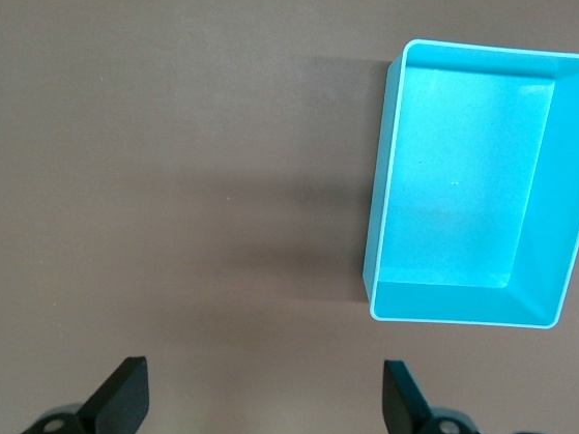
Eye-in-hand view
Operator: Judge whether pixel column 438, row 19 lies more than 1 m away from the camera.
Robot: no
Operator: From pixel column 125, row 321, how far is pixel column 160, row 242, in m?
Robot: 0.136
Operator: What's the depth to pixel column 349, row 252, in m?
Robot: 0.569
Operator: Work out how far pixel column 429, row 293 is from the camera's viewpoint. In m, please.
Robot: 0.556
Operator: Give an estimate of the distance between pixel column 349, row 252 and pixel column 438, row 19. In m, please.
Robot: 0.321
